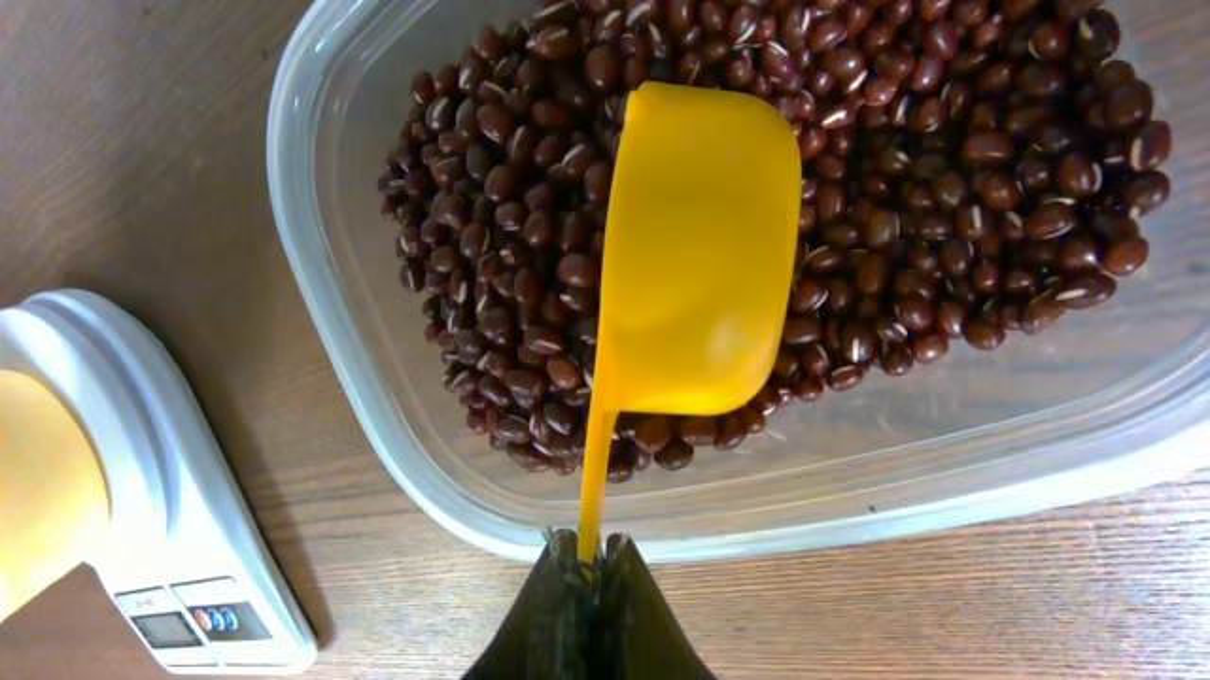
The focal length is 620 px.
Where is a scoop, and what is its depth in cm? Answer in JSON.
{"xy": [708, 170], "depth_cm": 9.6}
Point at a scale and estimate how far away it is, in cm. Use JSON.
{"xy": [182, 563], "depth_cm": 30.7}
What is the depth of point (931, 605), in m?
0.16
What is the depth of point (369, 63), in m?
0.12
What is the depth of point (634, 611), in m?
0.07
